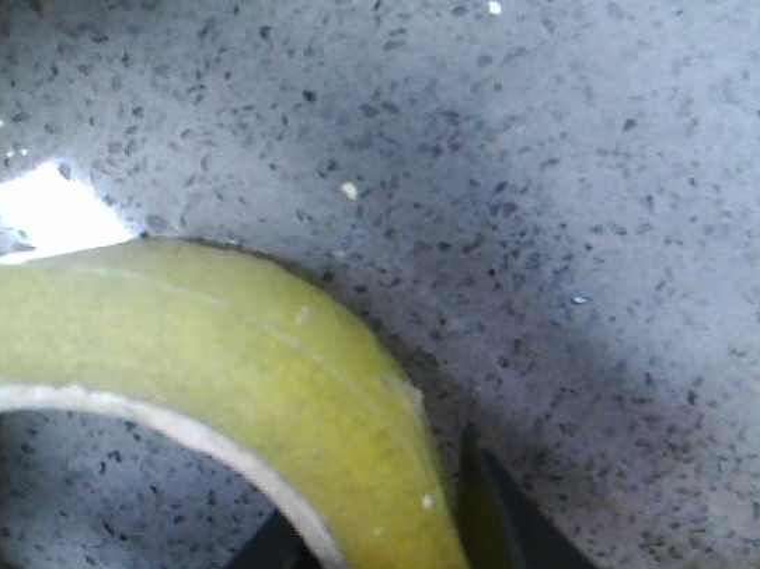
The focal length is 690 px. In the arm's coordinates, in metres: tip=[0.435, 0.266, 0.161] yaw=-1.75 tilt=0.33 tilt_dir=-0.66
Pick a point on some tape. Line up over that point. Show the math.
Tape: at (197, 342)
Where the gripper would land: (404, 509)
Error right in the image ~ -0.028 m
Error up in the image ~ 0.032 m
Image right, in the arm's axes = (cos(yaw), sin(yaw)) = (cos(-1.75), sin(-1.75)) = (-0.178, -0.984)
Image up, in the arm's axes = (-sin(yaw), cos(yaw)) = (0.984, -0.178)
Move = error right * image right + error up * image up = -0.028 * (-0.178, -0.984) + 0.032 * (0.984, -0.178) = (0.036, 0.022) m
New position = tip + move = (0.435, 0.266) + (0.036, 0.022) = (0.471, 0.288) m
Length of the move = sqrt(0.036**2 + 0.022**2) = 0.042 m
Lined up already (within 0.02 m)? 0.042 >= 0.02, so no
